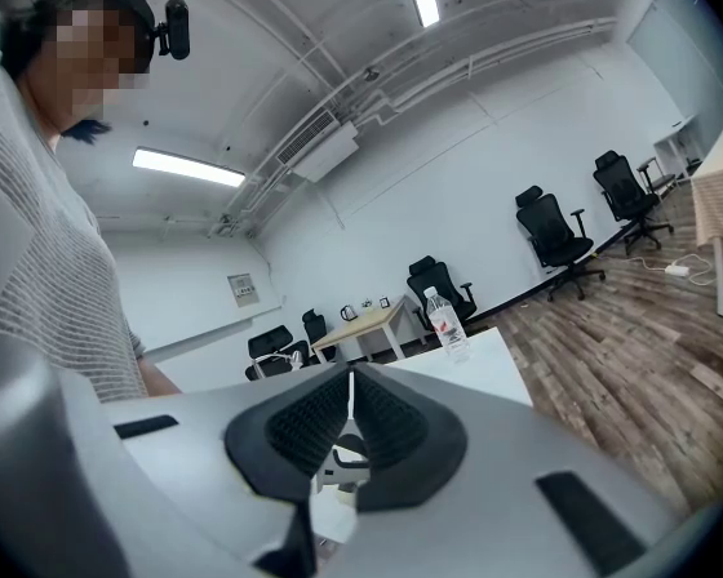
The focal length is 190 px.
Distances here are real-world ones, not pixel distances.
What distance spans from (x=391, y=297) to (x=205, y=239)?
3149mm

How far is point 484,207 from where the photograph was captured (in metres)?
2.074

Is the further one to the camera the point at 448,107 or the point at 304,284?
the point at 304,284

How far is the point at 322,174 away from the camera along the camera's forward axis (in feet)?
8.371

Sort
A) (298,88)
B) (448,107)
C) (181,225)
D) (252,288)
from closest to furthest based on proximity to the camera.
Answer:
(298,88) → (448,107) → (181,225) → (252,288)

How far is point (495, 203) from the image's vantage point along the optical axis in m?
2.012

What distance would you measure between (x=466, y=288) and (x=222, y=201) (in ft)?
11.807

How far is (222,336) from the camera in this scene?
97.51 inches

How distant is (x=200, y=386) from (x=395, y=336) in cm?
276.6

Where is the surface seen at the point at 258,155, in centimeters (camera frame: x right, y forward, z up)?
(-145.9, 218.5, 188.6)

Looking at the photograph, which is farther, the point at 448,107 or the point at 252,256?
the point at 252,256

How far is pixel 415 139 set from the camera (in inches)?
85.06

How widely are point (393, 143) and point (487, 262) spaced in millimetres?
2031

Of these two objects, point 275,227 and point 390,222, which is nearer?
point 390,222

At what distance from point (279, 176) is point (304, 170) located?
476 mm

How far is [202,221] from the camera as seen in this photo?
2.235m

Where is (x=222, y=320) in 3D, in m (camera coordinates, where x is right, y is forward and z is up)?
(-2.046, 2.523, -0.519)

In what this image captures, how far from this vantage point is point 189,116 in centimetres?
110.1

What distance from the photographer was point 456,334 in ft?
1.644

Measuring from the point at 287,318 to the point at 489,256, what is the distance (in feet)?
11.532

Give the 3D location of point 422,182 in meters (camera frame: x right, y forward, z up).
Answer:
(0.821, 2.280, 1.369)

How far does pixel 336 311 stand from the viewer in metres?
3.172

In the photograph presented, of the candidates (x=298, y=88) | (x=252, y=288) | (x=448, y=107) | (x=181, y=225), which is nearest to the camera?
(x=298, y=88)
